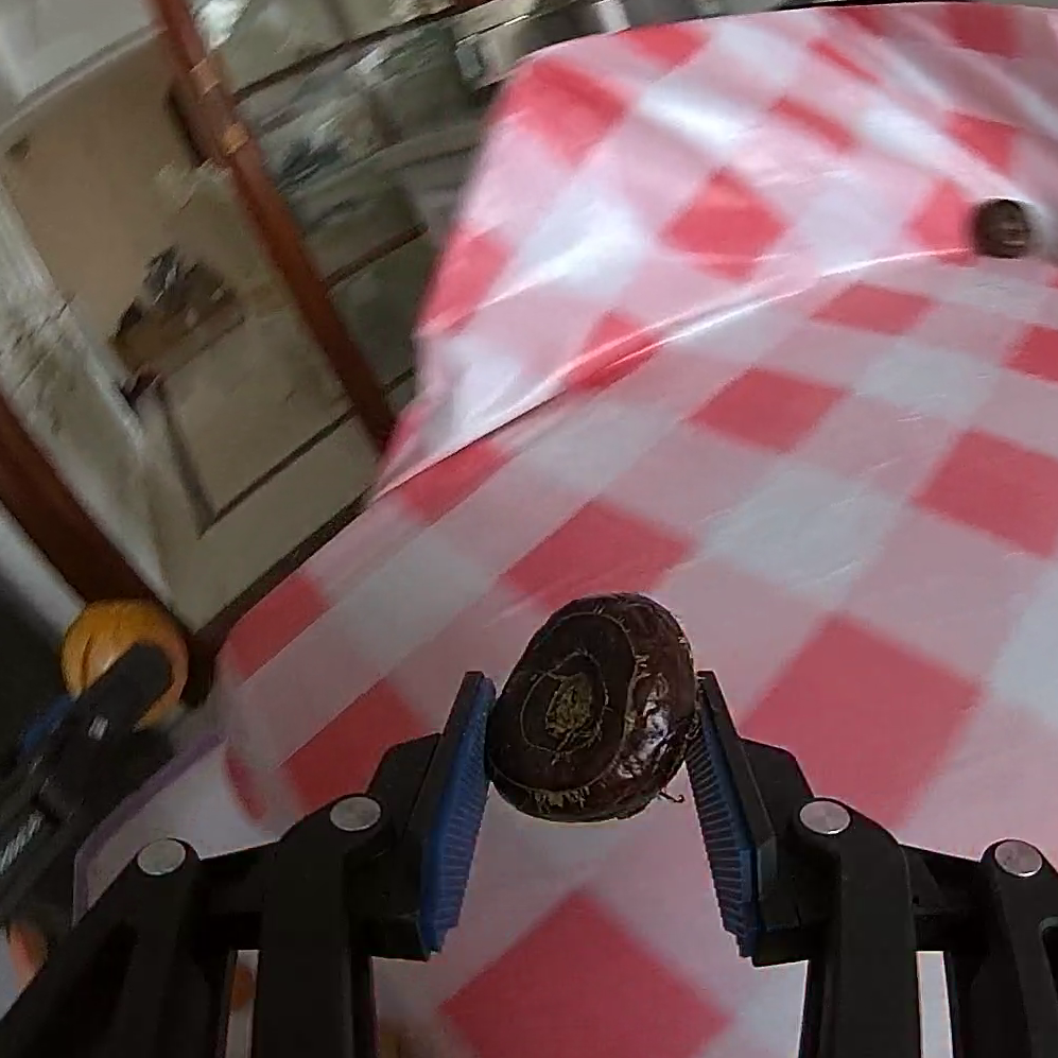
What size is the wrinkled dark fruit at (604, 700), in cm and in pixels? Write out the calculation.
Physical span ≈ 4.2 cm
Edge pixels: (544, 818), (655, 603)
Span in the image = sqrt((655 - 544)^2 + (818 - 603)^2) = 242 px
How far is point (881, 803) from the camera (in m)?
0.147
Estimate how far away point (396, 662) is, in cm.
23.8
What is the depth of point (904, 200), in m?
0.331
